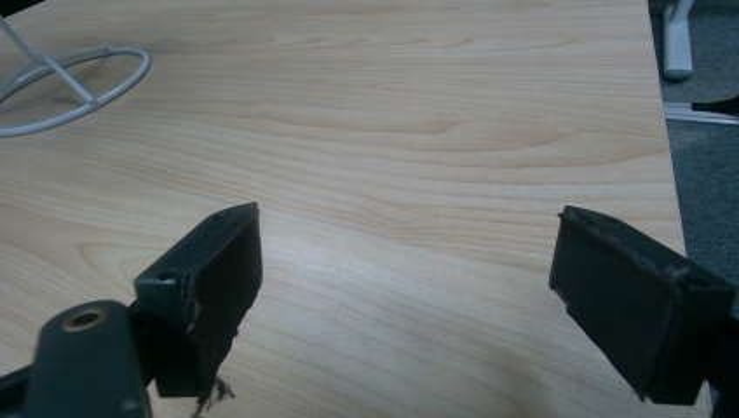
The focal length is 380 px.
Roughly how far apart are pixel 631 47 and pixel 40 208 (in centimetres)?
35.3

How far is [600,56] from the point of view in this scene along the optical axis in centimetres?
22.2

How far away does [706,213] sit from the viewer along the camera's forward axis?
83.6 cm

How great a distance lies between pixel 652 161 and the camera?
0.161 metres

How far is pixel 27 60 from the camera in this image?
0.393 meters

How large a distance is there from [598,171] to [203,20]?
1.329 feet

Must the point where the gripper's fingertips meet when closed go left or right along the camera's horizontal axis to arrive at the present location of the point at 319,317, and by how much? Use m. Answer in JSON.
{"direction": "left", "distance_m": 0.026}

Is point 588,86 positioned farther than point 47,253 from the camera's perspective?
Yes

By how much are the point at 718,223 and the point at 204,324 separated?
3.557 feet

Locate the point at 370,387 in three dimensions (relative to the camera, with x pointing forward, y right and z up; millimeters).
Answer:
(116, 0, -55)

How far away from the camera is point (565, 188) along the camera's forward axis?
158 mm

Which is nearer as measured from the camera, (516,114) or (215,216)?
(215,216)

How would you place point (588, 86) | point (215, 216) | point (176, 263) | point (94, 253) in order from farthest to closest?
point (588, 86) > point (94, 253) > point (215, 216) > point (176, 263)

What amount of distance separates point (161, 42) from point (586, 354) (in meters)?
0.426

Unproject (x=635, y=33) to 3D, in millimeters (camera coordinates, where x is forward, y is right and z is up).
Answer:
(233, 166, 109)

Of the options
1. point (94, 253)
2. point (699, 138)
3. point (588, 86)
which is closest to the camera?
point (94, 253)

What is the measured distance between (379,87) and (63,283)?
194 mm

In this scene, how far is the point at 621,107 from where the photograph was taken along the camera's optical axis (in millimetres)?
188

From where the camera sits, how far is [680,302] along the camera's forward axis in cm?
6.0

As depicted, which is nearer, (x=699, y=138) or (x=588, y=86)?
(x=588, y=86)

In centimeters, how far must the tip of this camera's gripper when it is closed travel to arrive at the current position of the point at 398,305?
3.5

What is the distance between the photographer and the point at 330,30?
31.7cm

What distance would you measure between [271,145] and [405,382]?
0.488 ft

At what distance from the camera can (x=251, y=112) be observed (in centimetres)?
24.4

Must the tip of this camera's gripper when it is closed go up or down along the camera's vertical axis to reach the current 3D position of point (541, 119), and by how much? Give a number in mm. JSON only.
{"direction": "up", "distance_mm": 52}

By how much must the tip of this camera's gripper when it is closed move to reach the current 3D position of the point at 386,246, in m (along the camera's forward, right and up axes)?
(0.040, -0.002, -0.009)

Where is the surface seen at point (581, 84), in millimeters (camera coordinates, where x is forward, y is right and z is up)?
(207, 117, 68)
